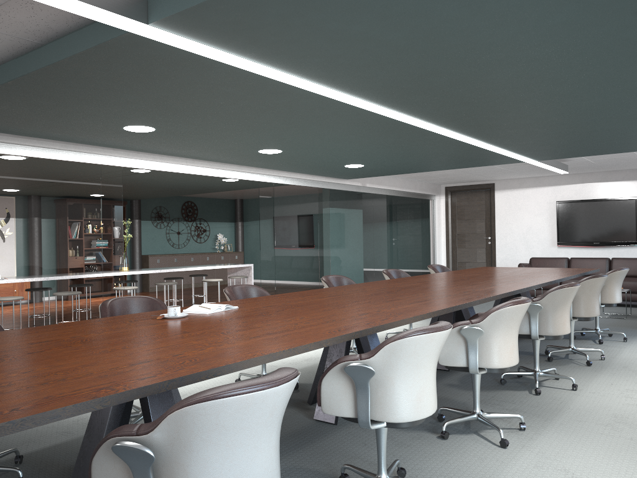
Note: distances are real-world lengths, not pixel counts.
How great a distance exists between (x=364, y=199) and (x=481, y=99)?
218 inches

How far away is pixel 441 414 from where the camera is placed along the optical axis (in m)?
3.29

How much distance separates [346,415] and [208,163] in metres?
4.77

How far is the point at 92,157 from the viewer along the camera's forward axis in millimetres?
5360

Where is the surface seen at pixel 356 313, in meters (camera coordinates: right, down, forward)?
(0.20, 0.39, 2.88)

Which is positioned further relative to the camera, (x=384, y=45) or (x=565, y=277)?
(x=565, y=277)

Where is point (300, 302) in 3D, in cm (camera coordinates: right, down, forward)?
(-11, 40, 344)

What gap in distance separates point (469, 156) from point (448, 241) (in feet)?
16.9

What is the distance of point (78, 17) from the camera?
8.74 ft

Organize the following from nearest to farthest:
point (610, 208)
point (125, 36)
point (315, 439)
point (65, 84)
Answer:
point (125, 36), point (315, 439), point (65, 84), point (610, 208)

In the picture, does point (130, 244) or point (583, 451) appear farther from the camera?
point (130, 244)

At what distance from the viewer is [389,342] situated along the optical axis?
2.05m

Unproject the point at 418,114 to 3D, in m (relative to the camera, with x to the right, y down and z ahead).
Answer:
(0.76, -0.94, 4.17)

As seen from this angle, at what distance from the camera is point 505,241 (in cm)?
1065

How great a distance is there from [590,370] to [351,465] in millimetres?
2914

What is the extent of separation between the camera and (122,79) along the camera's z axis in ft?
10.4

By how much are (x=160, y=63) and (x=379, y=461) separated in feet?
7.26

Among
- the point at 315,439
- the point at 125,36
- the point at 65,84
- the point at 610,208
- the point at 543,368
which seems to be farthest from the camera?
the point at 610,208

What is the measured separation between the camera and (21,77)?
3082 mm

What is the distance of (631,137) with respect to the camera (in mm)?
5350

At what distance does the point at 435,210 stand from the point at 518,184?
1707mm

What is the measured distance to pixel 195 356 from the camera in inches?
73.8

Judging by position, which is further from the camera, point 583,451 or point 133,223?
point 133,223
